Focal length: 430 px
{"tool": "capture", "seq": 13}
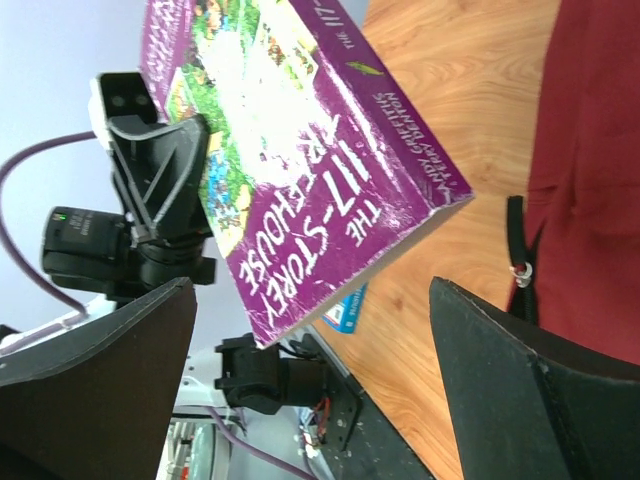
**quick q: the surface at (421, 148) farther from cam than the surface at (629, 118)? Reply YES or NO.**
NO

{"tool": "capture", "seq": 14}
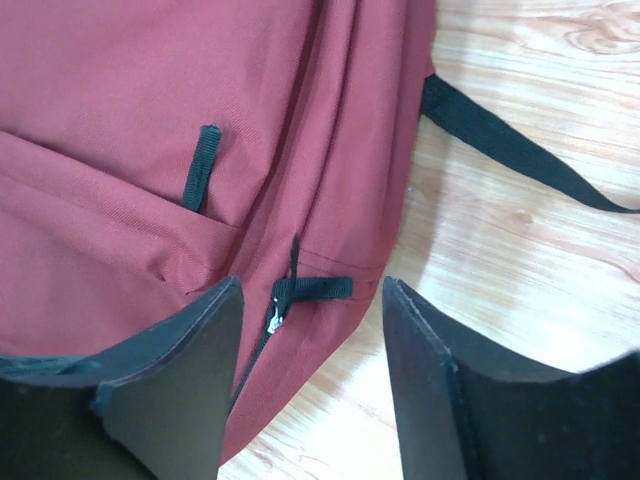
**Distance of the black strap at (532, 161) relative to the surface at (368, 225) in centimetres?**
9.4

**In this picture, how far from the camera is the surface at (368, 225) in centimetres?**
21.4

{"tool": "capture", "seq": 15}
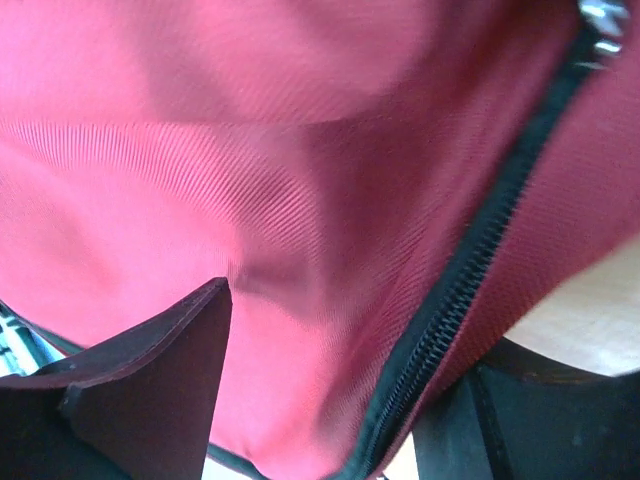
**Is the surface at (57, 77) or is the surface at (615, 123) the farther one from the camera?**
surface at (57, 77)

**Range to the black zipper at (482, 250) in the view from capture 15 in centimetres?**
9.7

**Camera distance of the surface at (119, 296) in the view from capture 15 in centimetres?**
19.5

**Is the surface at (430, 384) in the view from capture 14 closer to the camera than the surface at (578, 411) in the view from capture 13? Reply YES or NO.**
NO

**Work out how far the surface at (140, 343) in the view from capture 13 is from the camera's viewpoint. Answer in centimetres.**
10.3

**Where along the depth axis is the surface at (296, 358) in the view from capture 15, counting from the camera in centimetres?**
14.8

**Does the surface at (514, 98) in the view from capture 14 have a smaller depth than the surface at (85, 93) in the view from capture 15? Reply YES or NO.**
NO

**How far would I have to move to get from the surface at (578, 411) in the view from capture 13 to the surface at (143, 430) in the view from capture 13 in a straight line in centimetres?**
9.5

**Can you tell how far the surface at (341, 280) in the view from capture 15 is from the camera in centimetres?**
12.6

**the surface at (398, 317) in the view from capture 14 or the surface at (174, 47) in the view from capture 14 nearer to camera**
surface at (398, 317) in the view from capture 14

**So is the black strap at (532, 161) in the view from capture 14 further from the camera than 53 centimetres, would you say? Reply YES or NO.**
NO

